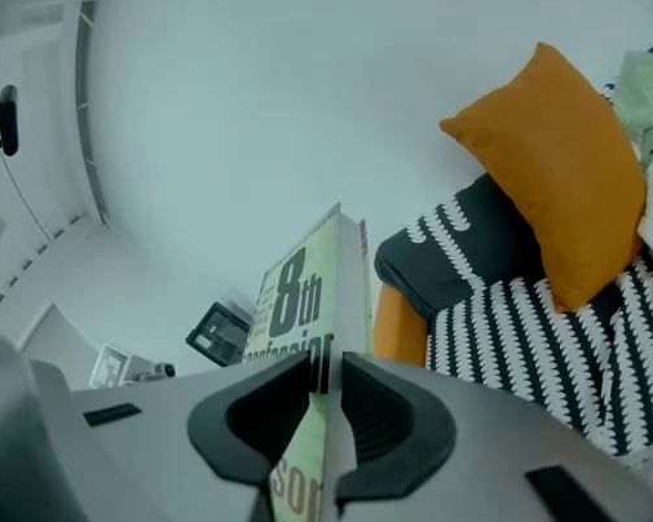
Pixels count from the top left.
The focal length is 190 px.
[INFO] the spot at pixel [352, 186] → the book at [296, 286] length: 18 inches
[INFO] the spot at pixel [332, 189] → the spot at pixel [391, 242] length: 9 inches
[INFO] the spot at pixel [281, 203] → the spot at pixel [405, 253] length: 17 inches
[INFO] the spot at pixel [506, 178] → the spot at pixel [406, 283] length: 16 inches
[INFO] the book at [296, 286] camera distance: 6 inches
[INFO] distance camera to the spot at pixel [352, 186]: 21 inches
